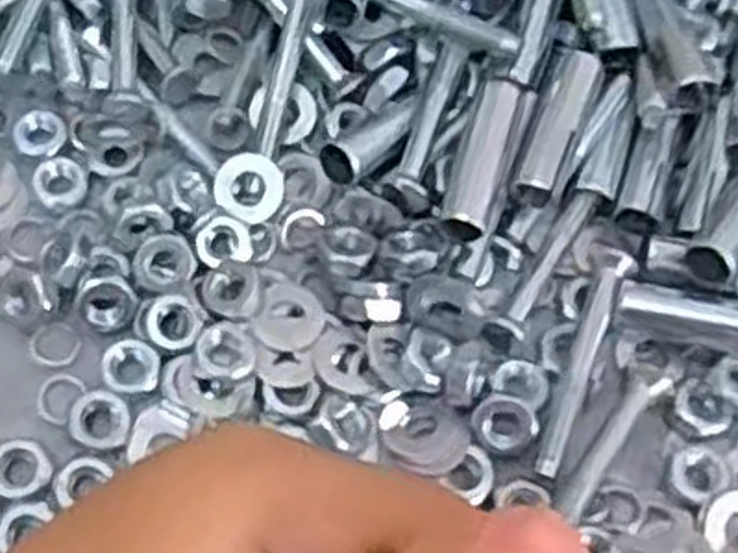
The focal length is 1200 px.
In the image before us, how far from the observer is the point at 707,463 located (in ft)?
0.886

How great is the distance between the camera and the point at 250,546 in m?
0.155

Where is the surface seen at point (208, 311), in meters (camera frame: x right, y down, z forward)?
(-0.036, 0.008, 0.263)

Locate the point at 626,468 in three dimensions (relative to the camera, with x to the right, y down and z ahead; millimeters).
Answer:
(56, 42, 273)

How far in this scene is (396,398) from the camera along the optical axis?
0.268 m

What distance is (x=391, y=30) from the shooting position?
11.87 inches

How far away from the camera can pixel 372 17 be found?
0.299 metres

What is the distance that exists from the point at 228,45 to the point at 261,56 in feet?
0.038

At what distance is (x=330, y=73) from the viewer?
0.295m

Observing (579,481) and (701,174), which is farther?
(701,174)

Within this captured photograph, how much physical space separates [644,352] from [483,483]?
0.053 metres

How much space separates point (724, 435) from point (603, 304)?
39mm

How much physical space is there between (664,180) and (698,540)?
0.086 m

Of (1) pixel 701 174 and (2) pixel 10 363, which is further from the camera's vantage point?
(1) pixel 701 174

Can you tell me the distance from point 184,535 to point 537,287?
143 millimetres

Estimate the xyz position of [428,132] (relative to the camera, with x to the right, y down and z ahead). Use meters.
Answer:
(0.014, -0.034, 0.283)

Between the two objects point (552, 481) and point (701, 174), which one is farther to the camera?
point (701, 174)

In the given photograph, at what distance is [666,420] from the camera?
0.915 ft

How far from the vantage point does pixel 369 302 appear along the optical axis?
0.266 m

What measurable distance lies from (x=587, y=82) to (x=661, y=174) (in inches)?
1.16

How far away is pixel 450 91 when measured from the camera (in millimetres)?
289
